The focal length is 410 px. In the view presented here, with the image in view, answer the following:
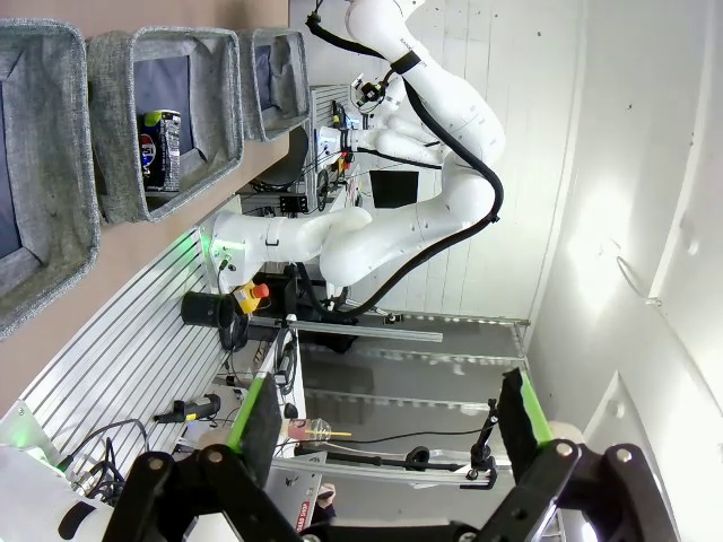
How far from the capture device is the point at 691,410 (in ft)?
4.454

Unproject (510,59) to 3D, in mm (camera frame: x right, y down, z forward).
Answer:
(1226, -1833, 2974)

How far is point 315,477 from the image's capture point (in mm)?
1105

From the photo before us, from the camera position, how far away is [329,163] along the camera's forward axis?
217.7cm

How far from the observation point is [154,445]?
0.747m

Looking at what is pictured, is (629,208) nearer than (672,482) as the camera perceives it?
No

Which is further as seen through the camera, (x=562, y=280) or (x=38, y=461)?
(x=562, y=280)

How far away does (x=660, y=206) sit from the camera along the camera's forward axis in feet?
6.006

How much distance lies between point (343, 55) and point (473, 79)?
1.151 m

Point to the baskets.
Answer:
(134, 113)

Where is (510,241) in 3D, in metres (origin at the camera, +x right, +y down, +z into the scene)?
(1.352, -0.328, 3.645)

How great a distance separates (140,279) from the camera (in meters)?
0.713

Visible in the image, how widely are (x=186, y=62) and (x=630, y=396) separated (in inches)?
98.45

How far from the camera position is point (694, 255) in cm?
152.1

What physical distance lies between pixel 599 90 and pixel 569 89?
0.406 metres

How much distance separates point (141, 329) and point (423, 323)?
3.689m

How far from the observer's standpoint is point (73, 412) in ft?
1.693

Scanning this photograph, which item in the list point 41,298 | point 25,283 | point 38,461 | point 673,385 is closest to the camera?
point 41,298
